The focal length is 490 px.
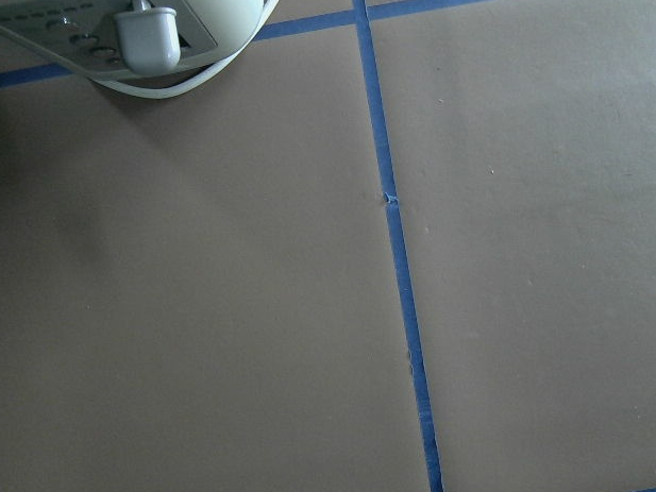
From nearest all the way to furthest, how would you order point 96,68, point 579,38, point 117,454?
point 96,68
point 579,38
point 117,454

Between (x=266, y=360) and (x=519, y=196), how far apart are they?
0.734 ft

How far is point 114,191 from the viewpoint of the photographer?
0.36 meters

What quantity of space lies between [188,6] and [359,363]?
10.24 inches

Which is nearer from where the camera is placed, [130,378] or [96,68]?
[96,68]

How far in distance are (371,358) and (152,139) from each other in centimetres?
22.8

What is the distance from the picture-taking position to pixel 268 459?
378mm

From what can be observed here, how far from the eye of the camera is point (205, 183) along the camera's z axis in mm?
363

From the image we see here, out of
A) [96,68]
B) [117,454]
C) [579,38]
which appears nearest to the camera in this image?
[96,68]

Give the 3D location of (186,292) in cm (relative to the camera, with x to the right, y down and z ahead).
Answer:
(-10.5, 3.5, 36.9)

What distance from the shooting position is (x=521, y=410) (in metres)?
0.37

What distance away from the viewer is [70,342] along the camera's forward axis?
1.223 ft

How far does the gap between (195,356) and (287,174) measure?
15.3 centimetres

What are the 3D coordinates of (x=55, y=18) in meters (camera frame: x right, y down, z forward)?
(-0.123, -0.103, 0.224)

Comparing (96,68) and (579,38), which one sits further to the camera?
(579,38)

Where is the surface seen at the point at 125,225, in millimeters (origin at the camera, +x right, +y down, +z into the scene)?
(-149, -15, 366)

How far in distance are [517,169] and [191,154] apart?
0.779ft

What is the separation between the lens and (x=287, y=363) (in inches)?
14.67

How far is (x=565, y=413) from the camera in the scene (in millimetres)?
373

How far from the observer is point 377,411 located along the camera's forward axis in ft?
1.23

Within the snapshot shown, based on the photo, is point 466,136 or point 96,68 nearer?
point 96,68

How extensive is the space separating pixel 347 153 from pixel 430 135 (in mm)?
62

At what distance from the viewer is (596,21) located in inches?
13.82
